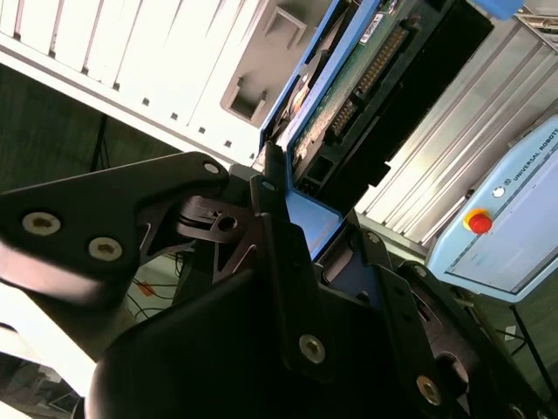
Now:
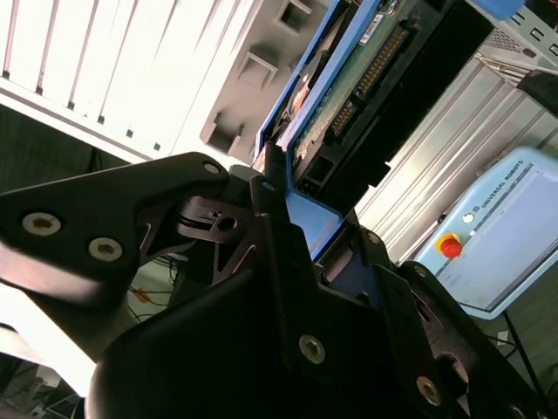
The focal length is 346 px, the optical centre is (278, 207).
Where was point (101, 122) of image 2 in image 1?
[116, 89]
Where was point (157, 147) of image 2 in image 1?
[174, 116]
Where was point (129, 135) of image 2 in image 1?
[145, 103]
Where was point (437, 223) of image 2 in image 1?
[464, 198]
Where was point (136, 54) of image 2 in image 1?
[155, 14]
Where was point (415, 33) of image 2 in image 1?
moved
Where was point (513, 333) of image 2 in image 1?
[522, 327]
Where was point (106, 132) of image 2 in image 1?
[121, 99]
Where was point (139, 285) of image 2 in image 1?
[143, 277]
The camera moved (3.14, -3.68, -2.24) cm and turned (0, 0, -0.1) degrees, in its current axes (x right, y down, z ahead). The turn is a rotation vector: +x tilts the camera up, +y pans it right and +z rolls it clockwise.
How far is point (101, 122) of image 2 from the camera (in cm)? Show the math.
Match in image 1: (116, 89)
Lens distortion: small
Without the rotation = (116, 89) rotated by (0, 0, 0.1) degrees = (116, 89)
Parallax in y = 89 - 122 = -33 px
Pixels from centre = 89 - 207 = -118 px
Depth = (focal length * move down - pixels from centre * move ahead) / parallax = (346 * (-3.68) - (-118) * (-2.24)) / (-33) = (-1273.28 - 264.32) / (-33) = -1537.6 / (-33) = 46.6 cm
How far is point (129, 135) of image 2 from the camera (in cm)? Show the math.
Match in image 1: (145, 103)
Lens distortion: small
Without the rotation = (145, 103) rotated by (0, 0, 0.1) degrees = (145, 103)
Parallax in y = 103 - 135 = -32 px
Pixels from centre = 103 - 207 = -104 px
Depth = (focal length * move down - pixels from centre * move ahead) / parallax = (346 * (-3.68) - (-104) * (-2.24)) / (-32) = (-1273.28 - 232.96) / (-32) = -1506.24 / (-32) = 47.1 cm
